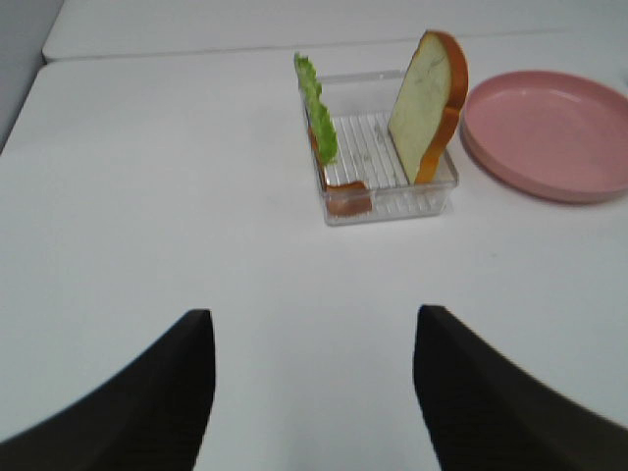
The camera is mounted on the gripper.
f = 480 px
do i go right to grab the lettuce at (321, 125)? yes
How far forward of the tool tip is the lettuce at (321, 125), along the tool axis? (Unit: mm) 399 mm
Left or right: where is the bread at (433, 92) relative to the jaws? right
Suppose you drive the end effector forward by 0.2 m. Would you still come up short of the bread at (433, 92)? yes
